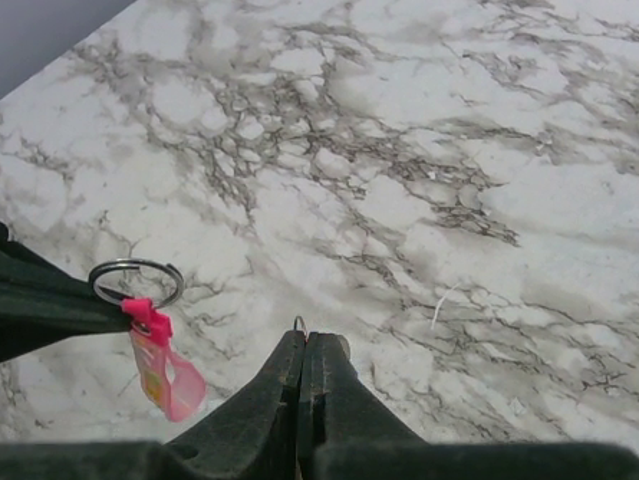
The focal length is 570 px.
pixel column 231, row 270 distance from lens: 0.429 m.
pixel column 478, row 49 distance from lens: 0.523 m.
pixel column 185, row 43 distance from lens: 0.621 m.
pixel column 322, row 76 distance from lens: 0.543 m.
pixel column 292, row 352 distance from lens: 0.125 m.
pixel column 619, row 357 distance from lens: 0.332 m.
